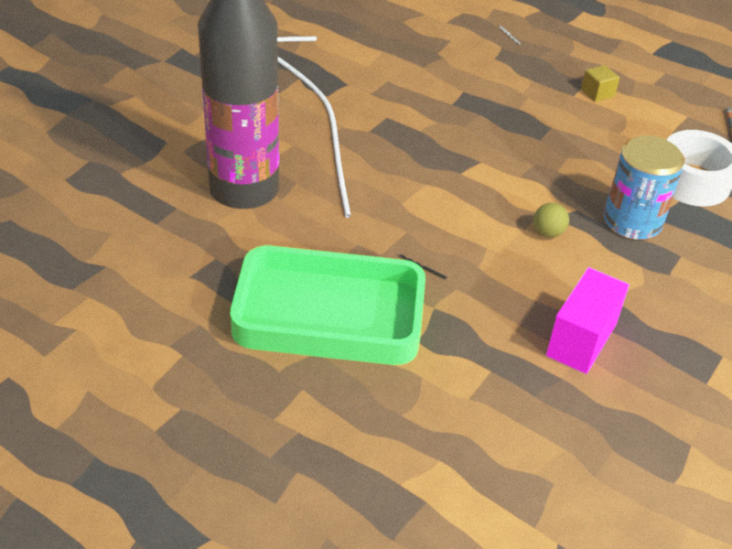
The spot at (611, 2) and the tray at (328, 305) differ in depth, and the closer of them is the tray at (328, 305).
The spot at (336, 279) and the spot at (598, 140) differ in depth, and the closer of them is the spot at (336, 279).
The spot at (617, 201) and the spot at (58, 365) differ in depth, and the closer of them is the spot at (58, 365).
